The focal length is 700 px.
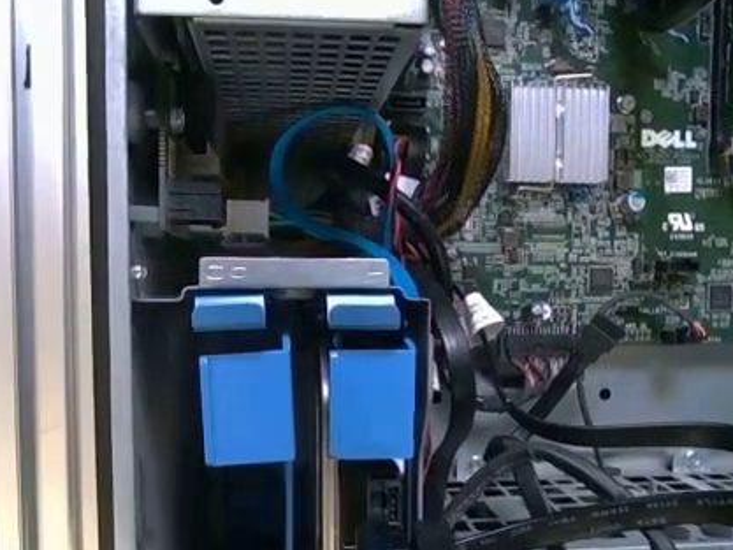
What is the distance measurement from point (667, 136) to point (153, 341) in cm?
25.2

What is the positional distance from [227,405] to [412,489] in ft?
0.165

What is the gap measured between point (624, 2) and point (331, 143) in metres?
0.165

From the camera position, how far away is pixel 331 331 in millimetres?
162

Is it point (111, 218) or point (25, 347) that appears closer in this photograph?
point (111, 218)

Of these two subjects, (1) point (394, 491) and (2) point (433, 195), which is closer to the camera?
(1) point (394, 491)

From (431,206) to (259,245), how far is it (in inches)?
2.44

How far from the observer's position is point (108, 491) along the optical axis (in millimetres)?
142

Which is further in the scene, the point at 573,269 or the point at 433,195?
the point at 573,269

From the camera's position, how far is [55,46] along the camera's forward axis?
0.306 meters

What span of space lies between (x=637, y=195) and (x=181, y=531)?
9.07 inches

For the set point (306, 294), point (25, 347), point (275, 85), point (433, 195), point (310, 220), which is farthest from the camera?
point (25, 347)

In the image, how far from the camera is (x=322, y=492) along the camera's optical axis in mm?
166

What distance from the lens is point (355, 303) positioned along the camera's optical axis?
159mm

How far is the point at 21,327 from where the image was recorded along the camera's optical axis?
11.79 inches

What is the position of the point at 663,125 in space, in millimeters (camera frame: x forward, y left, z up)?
(317, -131, 66)

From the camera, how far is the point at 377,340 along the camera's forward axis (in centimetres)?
16.5

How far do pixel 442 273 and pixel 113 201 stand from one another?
114 millimetres

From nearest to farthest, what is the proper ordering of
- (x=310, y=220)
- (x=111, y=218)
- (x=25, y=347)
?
(x=111, y=218) < (x=310, y=220) < (x=25, y=347)

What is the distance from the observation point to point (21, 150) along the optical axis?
30.2 centimetres

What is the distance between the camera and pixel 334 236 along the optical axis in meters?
0.217

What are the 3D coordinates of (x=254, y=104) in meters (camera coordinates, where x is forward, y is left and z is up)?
(0.215, 0.034, 0.051)

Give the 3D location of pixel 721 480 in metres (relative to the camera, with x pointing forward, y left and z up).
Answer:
(0.315, -0.163, -0.094)
